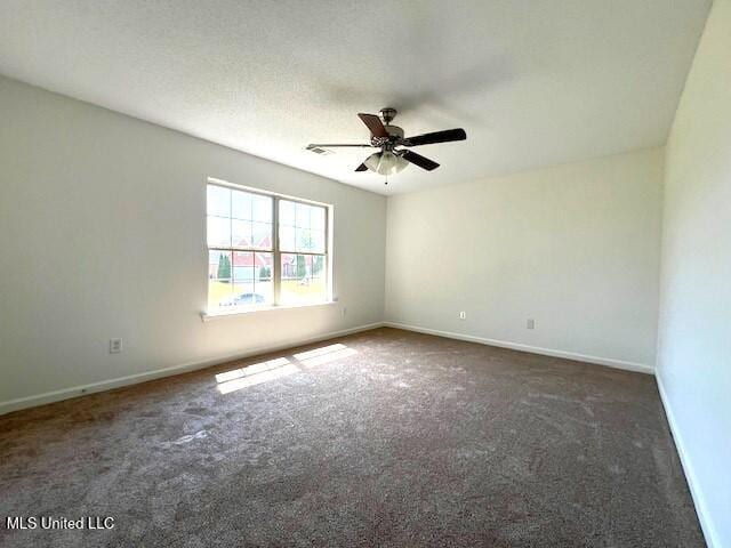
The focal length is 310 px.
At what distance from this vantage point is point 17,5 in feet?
5.50

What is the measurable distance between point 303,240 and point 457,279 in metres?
2.52

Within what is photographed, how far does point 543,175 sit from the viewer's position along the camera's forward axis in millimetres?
4215

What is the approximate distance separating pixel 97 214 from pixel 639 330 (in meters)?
5.75

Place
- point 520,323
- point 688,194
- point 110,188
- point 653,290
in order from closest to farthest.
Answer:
point 688,194
point 110,188
point 653,290
point 520,323

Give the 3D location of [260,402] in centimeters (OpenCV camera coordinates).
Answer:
(-90, 111, 270)

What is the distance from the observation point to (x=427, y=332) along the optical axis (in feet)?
17.8

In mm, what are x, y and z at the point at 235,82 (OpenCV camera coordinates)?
(-973, -1436, 2342)

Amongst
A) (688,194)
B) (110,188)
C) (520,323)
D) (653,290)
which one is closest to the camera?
(688,194)

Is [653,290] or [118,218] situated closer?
[118,218]

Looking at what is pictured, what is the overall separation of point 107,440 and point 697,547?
324 cm

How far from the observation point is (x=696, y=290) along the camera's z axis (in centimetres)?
182

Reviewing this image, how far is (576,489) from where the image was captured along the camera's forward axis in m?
1.69

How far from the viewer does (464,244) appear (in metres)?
4.98

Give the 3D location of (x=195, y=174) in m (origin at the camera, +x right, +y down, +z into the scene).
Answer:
(-1.87, -1.10, 3.43)

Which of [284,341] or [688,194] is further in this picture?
[284,341]

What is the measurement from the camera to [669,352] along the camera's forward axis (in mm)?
2607

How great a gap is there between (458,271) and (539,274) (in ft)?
3.85

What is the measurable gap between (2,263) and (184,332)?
1.48 m

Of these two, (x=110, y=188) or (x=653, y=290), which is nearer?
(x=110, y=188)

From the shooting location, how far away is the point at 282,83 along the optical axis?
2344mm

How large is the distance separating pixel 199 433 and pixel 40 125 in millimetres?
2777

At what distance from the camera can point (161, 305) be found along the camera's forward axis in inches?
127
